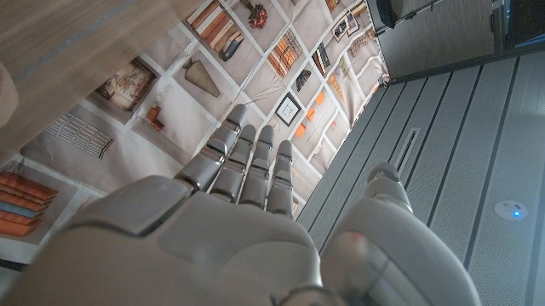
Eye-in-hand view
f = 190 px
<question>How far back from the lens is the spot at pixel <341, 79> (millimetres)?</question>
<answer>roughly 1007 millimetres</answer>
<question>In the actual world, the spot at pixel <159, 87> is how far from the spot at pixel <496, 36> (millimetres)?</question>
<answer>roughly 2372 millimetres</answer>
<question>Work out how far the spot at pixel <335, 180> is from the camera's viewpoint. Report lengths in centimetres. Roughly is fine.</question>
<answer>roughly 188 centimetres</answer>
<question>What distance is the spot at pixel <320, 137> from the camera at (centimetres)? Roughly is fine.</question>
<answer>roughly 98 centimetres</answer>
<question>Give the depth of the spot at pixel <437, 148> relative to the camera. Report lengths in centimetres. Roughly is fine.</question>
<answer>roughly 150 centimetres</answer>
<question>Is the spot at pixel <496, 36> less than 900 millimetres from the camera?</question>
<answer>no</answer>
